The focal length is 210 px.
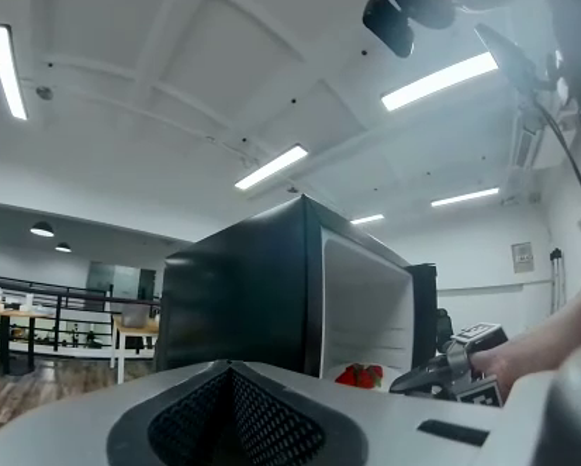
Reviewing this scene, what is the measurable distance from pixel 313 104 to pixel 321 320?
318.6cm

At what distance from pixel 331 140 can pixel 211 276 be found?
11.659 feet

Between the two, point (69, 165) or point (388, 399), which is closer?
point (388, 399)

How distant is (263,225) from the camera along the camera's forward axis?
195mm

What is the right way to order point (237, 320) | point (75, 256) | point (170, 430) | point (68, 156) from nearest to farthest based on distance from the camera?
point (170, 430), point (237, 320), point (68, 156), point (75, 256)

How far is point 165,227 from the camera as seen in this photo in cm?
315.7

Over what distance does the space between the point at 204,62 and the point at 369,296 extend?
9.463 ft

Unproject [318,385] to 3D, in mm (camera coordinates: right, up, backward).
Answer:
(16, -64, -81)

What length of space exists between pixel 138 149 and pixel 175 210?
3.995ft

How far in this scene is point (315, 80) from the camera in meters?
2.437

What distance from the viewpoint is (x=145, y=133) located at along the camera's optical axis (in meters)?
2.636

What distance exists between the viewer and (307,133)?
127.52 inches

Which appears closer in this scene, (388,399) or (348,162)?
(388,399)

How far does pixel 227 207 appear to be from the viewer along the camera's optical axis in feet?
13.746

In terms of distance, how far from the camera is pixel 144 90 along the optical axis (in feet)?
7.046

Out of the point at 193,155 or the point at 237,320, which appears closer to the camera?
the point at 237,320

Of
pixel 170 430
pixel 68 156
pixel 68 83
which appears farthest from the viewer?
pixel 68 156

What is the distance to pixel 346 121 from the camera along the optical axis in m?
3.031

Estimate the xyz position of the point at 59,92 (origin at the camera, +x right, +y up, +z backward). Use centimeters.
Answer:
(-280.3, 206.7, -150.4)

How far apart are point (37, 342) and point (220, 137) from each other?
437.9 centimetres

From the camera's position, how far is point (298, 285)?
0.509ft

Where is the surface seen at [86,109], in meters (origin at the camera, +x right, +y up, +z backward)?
(-2.626, 1.880, -1.884)

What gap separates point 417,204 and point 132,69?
574.6 cm
